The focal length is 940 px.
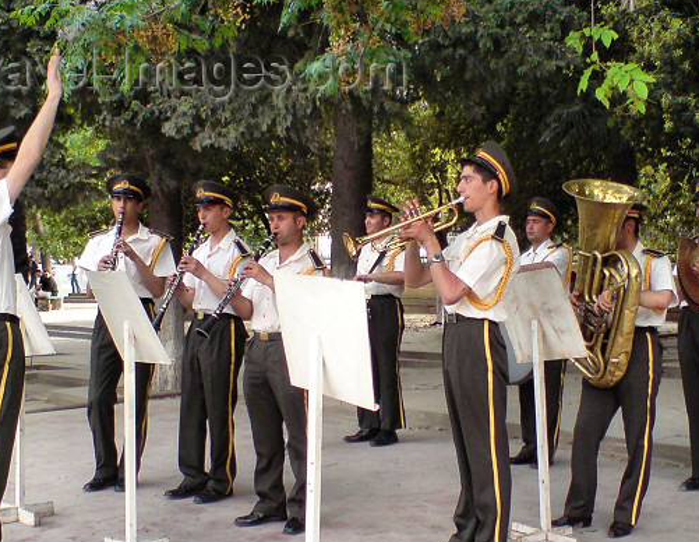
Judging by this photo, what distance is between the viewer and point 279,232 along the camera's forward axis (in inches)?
228

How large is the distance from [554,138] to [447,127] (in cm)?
477

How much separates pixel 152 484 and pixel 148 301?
1.33m

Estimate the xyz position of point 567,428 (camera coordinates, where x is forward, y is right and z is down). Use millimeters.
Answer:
(8650, 2018, 1455)

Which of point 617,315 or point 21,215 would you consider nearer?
point 617,315

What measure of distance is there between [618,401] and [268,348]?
2120mm

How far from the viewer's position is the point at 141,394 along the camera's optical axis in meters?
6.64

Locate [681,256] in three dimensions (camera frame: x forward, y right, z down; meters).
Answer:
(6.24, 2.21, -0.10)

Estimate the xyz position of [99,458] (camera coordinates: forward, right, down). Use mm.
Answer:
(6563, -1752, 1317)

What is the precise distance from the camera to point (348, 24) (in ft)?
24.0

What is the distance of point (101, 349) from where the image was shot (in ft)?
21.6

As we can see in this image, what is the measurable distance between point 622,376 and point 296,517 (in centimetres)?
207

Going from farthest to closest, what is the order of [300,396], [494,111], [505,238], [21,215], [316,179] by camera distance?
[316,179] → [494,111] → [21,215] → [300,396] → [505,238]

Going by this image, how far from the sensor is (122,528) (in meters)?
5.57

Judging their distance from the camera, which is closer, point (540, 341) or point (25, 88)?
point (540, 341)

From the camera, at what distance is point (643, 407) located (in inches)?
212

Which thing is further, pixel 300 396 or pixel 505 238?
pixel 300 396

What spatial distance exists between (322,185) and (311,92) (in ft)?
27.9

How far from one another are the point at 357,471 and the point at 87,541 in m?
2.42

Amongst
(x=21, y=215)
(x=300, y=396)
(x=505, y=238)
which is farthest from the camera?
(x=21, y=215)

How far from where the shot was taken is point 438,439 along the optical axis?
855cm

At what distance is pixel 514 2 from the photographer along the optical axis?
10326 mm

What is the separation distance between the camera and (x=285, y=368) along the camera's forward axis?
18.4 feet
